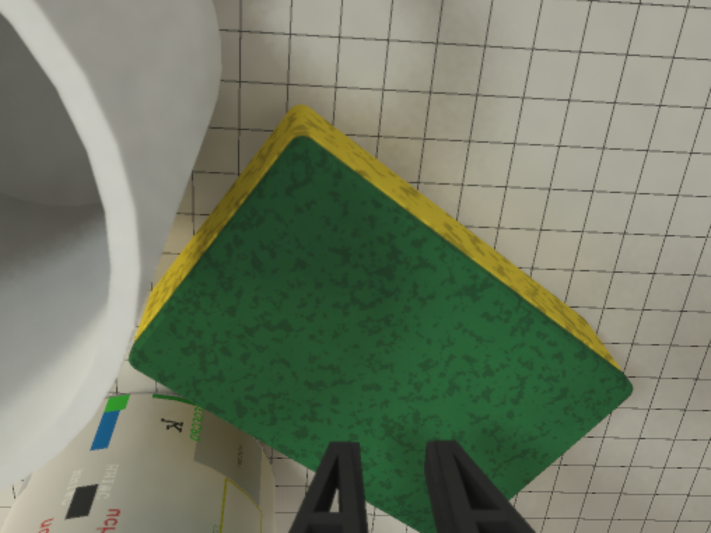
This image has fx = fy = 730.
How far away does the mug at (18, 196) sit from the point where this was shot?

17.6 cm

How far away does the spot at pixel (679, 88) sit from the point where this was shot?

18.3 cm

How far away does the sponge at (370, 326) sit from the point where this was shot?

16.6 cm

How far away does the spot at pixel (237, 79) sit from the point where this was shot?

17.3 cm

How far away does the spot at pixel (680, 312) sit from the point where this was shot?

21.2 cm

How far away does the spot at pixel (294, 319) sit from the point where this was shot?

16.4 cm

